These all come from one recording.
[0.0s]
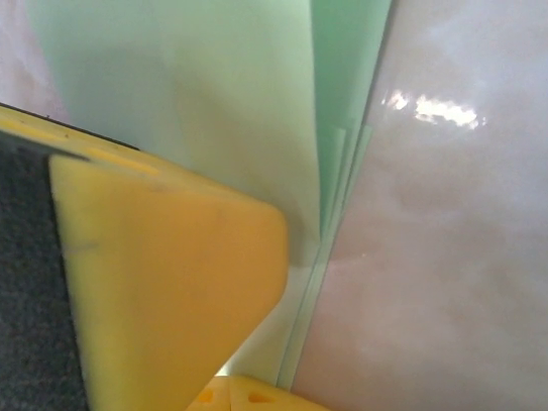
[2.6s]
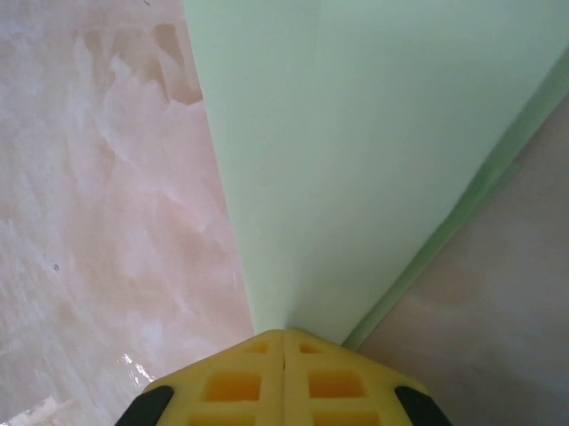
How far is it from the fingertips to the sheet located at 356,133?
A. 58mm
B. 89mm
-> A
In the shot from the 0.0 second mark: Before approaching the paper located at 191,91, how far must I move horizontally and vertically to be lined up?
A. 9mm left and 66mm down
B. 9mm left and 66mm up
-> B
